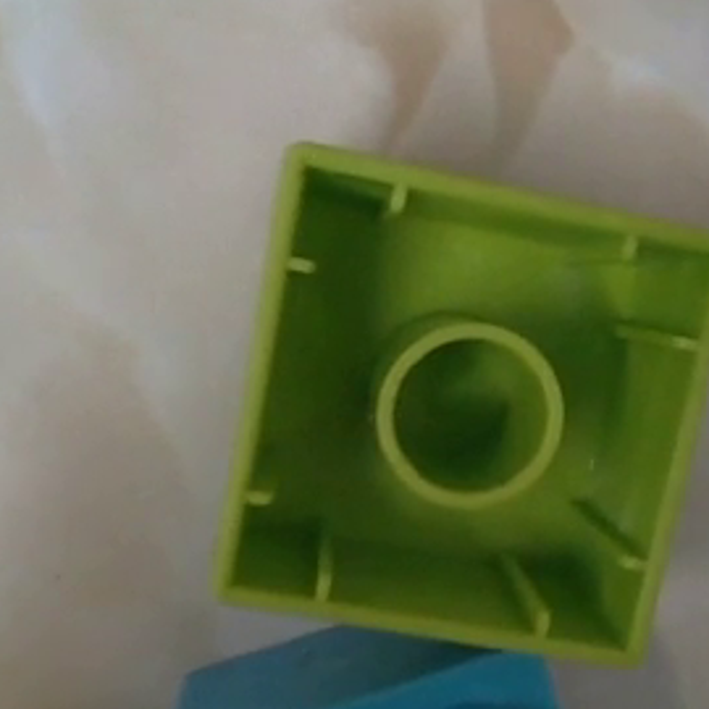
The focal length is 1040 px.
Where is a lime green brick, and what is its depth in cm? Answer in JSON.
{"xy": [537, 513], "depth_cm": 9.2}
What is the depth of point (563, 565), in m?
0.090
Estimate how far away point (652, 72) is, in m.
0.091
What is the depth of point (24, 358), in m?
0.091
